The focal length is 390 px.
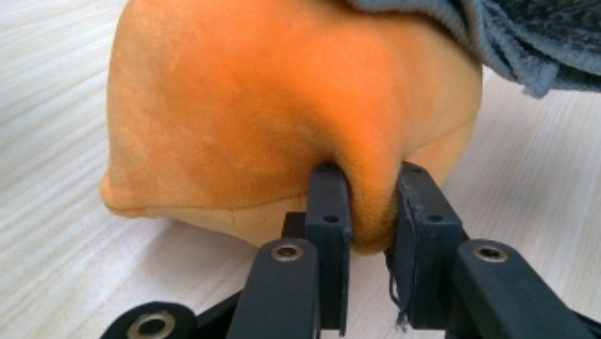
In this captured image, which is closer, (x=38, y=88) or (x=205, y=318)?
(x=205, y=318)

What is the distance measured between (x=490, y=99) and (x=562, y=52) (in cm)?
11.9

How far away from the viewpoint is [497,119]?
23.0cm

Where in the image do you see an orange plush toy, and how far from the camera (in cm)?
(284, 101), 9.1 cm

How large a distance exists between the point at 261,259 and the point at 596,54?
132 millimetres

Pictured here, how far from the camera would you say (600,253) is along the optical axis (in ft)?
0.558

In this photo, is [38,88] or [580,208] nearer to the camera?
[580,208]

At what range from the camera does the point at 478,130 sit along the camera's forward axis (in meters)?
0.223

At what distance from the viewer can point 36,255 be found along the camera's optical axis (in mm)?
159

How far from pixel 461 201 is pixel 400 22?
120 millimetres

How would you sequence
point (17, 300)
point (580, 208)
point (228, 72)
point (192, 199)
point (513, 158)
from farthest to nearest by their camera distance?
point (513, 158) → point (580, 208) → point (17, 300) → point (192, 199) → point (228, 72)

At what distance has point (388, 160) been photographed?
90mm

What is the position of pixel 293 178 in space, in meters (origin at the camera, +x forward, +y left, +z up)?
(0.104, 0.002, -0.002)

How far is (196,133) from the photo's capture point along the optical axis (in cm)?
10.1

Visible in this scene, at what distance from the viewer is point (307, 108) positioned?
8.9 cm

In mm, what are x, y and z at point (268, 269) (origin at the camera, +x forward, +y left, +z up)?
(67, 5, -17)

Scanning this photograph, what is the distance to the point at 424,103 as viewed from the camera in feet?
0.325

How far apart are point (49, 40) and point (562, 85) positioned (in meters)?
0.280
